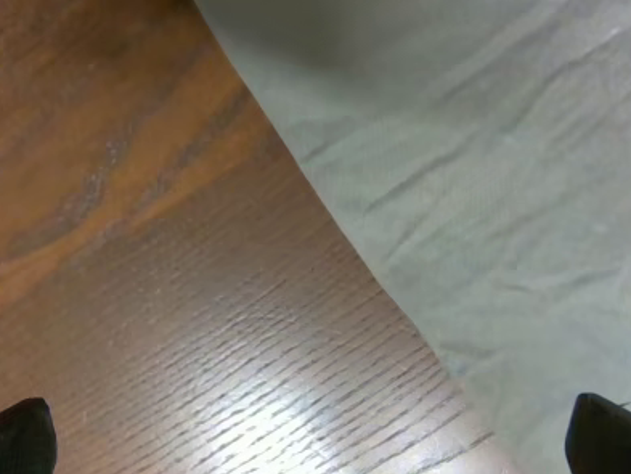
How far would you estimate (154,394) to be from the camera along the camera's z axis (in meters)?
0.22

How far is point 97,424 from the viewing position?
0.22 meters

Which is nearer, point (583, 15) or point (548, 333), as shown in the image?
point (583, 15)

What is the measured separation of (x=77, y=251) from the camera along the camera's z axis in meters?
0.21

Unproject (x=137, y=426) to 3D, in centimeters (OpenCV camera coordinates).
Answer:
(-7.7, 8.2, 22.3)

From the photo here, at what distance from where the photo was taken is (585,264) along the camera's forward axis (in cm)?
20.8

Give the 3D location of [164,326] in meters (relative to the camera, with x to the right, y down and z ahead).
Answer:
(-0.063, 0.038, 0.216)

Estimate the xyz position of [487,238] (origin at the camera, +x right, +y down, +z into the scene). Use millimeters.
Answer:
(68, 1, 206)

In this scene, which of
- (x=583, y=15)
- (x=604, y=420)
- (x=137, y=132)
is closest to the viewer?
(x=604, y=420)

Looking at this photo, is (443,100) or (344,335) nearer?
(443,100)

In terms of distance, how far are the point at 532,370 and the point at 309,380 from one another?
0.309 ft

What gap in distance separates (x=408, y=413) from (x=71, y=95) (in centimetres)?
19.0

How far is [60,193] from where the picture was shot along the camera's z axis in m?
0.21

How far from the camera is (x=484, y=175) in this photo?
0.658 feet

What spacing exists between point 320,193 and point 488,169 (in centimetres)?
6.5

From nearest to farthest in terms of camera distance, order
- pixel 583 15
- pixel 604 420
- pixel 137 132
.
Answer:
pixel 604 420 → pixel 583 15 → pixel 137 132

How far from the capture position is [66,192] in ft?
0.68

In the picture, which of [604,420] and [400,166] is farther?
[400,166]

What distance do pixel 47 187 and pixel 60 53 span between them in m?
0.05

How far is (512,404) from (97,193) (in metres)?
0.19

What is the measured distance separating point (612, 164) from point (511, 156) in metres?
0.04

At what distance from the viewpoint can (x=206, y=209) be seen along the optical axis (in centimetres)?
20.9

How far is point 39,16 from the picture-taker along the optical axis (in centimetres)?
19.5
